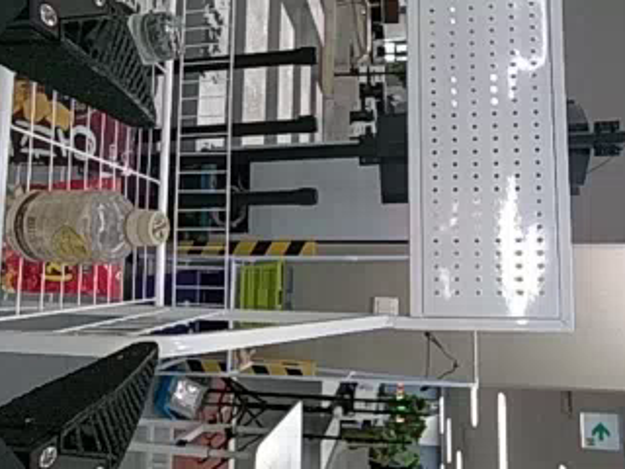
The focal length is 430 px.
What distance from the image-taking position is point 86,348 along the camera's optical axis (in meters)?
0.32

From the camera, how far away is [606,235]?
7.984 ft

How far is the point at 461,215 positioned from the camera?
0.52 m

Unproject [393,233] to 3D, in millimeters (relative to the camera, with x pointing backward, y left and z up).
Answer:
(-2216, -426, 5)

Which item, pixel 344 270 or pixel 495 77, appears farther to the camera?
pixel 344 270

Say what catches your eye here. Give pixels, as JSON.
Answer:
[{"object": "clear bottle", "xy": [81, 227]}]

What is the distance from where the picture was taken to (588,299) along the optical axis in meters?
1.94

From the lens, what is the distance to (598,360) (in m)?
1.90

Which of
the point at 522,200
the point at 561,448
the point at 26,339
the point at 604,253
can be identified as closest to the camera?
the point at 26,339

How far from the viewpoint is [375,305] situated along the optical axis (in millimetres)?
2114

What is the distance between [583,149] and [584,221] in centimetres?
137.3

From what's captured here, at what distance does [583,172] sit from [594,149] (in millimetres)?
87

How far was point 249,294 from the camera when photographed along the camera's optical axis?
1980mm

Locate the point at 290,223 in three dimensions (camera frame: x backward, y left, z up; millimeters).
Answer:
(-2344, 122, 59)

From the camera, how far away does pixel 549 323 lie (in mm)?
497

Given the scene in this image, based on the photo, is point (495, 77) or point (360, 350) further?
point (360, 350)

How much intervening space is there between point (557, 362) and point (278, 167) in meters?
1.73

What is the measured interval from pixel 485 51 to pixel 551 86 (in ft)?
0.31
